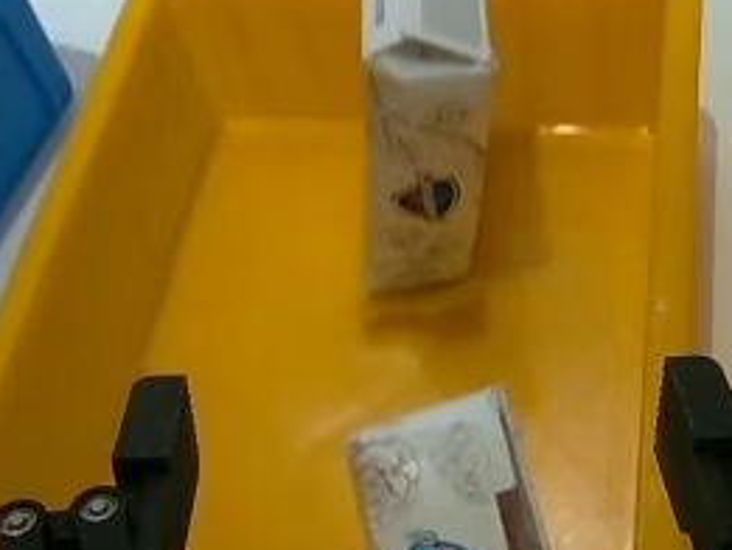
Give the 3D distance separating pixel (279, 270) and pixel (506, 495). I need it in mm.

Approximately 178 mm.

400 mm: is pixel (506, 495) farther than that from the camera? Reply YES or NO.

NO

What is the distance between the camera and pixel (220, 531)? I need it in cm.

Approximately 32.7 cm.

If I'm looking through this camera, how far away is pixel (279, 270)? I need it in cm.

It's about 37.1 cm away.

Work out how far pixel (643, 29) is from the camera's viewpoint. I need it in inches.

13.4 in.

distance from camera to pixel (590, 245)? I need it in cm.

Estimated at 36.0 cm.

